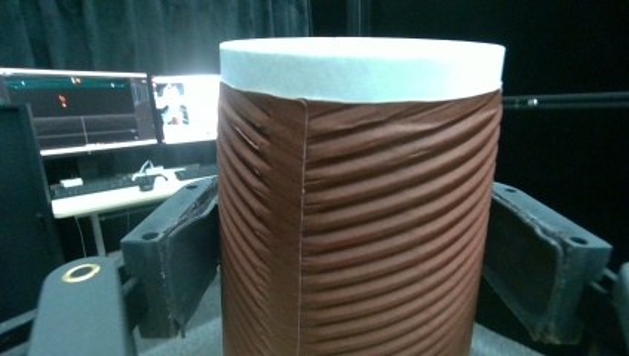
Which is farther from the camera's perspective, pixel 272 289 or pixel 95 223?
pixel 95 223

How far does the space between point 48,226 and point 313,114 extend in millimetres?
1538

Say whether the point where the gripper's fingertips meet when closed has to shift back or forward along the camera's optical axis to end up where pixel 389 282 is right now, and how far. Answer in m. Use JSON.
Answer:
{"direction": "back", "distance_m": 0.054}

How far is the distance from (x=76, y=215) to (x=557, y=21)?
5.408ft

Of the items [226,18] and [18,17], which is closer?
[18,17]

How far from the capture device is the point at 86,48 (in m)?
1.577

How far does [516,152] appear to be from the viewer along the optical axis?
1.030 metres

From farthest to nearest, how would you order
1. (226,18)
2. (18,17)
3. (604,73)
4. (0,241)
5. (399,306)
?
(226,18)
(18,17)
(0,241)
(604,73)
(399,306)

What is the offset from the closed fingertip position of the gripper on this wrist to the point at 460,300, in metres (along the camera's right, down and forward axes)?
(0.022, 0.019, -0.044)

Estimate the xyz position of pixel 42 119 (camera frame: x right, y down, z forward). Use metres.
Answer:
(-1.142, -0.247, 1.339)

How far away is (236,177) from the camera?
0.213 ft

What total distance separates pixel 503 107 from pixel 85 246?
1.933 metres

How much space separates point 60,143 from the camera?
139.1 cm

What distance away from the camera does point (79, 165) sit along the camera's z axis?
1497 mm

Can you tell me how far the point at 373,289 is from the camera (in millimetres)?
60

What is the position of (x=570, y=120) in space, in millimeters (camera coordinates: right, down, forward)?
(731, -165, 913)

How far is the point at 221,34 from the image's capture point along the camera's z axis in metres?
1.934

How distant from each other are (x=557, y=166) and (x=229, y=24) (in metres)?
1.827

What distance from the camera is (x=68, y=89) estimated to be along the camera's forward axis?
138.0 centimetres

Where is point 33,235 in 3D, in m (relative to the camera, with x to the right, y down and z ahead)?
(-1.061, 0.214, 1.205)

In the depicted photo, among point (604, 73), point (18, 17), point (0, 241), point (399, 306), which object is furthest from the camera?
point (18, 17)

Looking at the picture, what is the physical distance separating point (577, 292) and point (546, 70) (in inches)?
43.94

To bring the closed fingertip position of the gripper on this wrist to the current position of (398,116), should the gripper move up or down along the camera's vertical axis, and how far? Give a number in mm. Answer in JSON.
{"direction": "up", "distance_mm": 18}

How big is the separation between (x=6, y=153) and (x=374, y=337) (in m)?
1.549

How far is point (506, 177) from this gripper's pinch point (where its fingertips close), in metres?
1.144

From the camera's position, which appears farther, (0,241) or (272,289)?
(0,241)

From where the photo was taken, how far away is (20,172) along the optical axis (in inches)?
45.64
